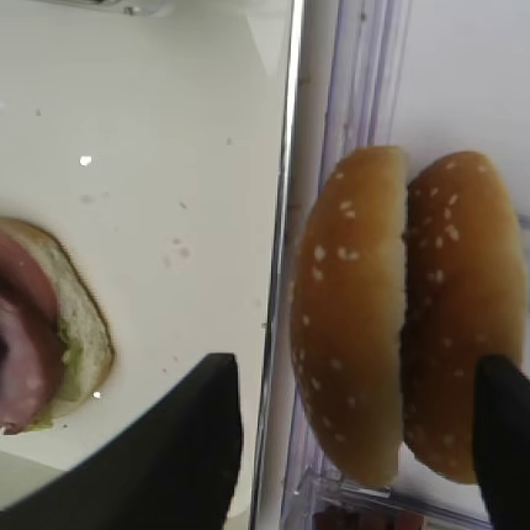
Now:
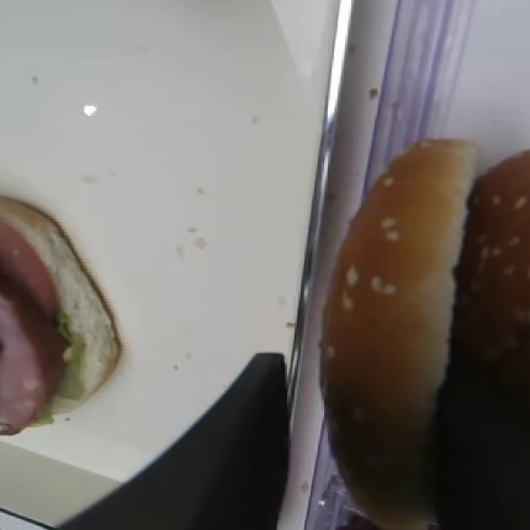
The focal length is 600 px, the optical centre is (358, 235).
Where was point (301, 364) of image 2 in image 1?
[272, 357]
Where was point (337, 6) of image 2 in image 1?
[293, 44]
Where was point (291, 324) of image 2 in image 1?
[264, 324]
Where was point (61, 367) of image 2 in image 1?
[60, 369]
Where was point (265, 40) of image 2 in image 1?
[235, 73]
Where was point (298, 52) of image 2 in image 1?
[263, 83]
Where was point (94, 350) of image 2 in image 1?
[90, 354]
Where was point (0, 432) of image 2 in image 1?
[5, 431]
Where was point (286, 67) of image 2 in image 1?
[253, 96]
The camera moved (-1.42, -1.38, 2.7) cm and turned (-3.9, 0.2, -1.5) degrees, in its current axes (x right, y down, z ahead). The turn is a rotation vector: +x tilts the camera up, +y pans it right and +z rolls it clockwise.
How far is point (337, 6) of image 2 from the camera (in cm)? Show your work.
Match in image 1: (293, 44)
Lens distortion: small
Without the rotation = (293, 44) rotated by (3.9, -0.2, 1.5) degrees = (295, -4)
Disparity in x = 295 - 337 = -42 px
Pixels from centre = 295 - 358 = -63 px
Depth = (focal length * move right - pixels from centre * move ahead) / disparity = (600 * (-1.42) - (-63) * 2.7) / (-42) = (-852 - (-170.1)) / (-42) = -681.9 / (-42) = 16.2 cm
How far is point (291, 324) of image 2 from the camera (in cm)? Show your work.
Match in image 1: (264, 324)
Lens distortion: small
Without the rotation = (264, 324) rotated by (3.9, -0.2, 1.5) degrees = (261, 280)
Disparity in y = 280 - 324 = -44 px
Pixels from centre = 280 - 235 = 45 px
Depth = (focal length * move down - pixels from centre * move ahead) / disparity = (600 * (-1.38) - 45 * 2.7) / (-44) = (-828 - 121.5) / (-44) = -949.5 / (-44) = 21.6 cm
